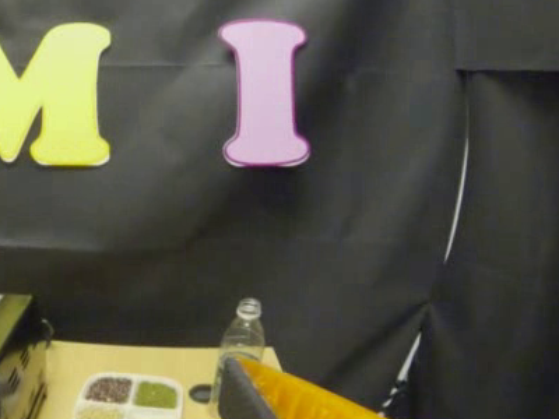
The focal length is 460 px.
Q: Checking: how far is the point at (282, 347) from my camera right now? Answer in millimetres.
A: About 923 mm.
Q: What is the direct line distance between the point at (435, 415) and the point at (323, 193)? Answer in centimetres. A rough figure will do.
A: Roughly 63 cm in a straight line.
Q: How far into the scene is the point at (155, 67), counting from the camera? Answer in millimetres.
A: Looks like 718 mm.
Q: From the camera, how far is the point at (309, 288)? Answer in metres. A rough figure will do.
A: It's about 0.90 m away.
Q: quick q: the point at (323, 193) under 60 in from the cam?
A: yes
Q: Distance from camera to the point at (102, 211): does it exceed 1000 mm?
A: no
